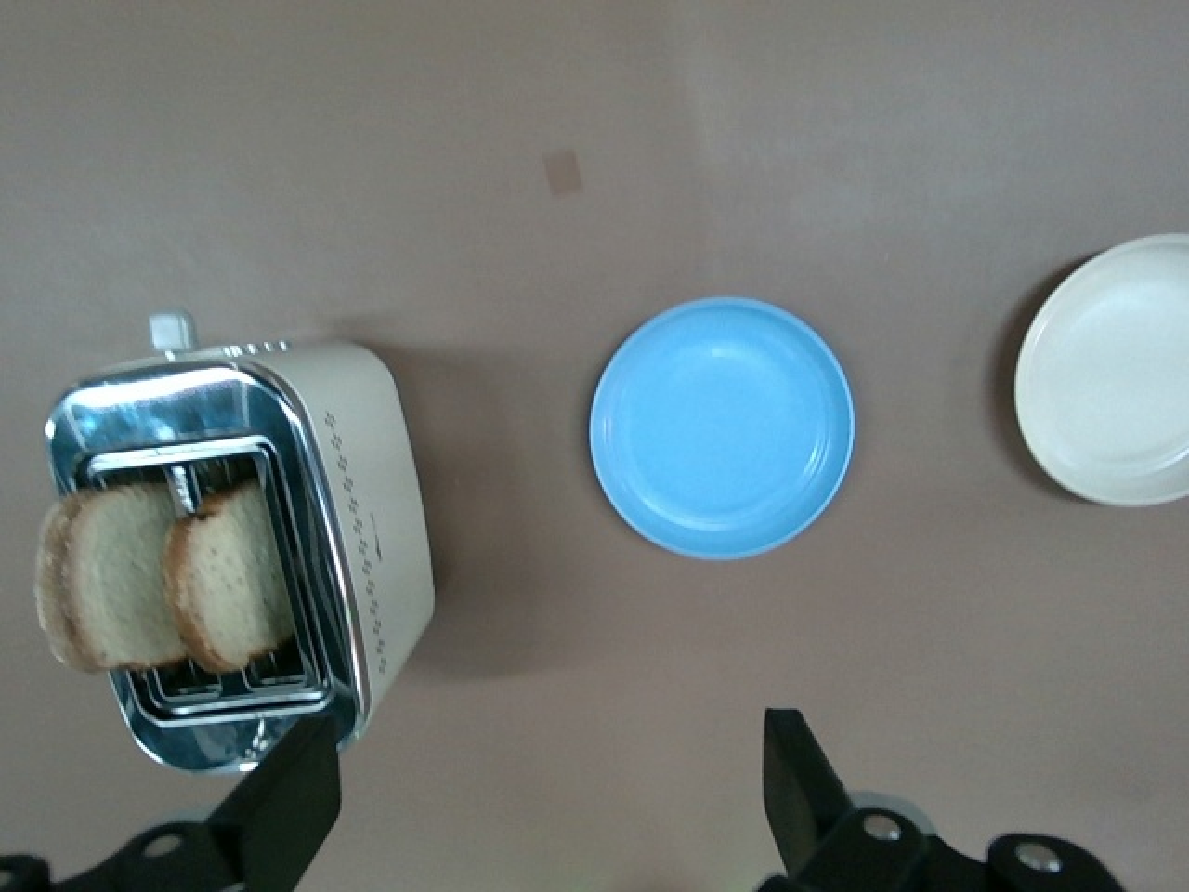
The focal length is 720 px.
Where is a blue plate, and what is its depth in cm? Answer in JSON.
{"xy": [725, 409], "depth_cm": 55.5}
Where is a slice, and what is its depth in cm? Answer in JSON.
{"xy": [225, 577], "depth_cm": 39.4}
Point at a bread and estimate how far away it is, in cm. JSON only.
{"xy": [104, 614], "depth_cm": 37.2}
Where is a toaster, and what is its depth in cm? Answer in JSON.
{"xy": [303, 419], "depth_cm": 39.6}
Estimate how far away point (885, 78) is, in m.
0.514
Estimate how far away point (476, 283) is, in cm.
55.0
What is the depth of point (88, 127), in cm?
53.3
